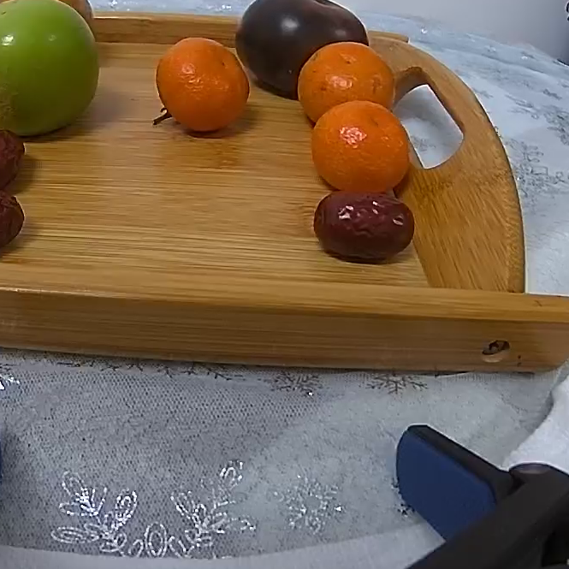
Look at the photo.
Want the wooden tray at [162, 242] farther from the image centre? Push it from which side, right or left? Answer: right
To grab the green apple at [29, 56] from the side while staying clear of the dark purple fruit at [358, 227], approach from its left or right side, camera's view? Answer: left
If the dark purple fruit at [358, 227] were pushed straight toward the green apple at [29, 56], which way would it move from the camera's view, right or left? Answer: left
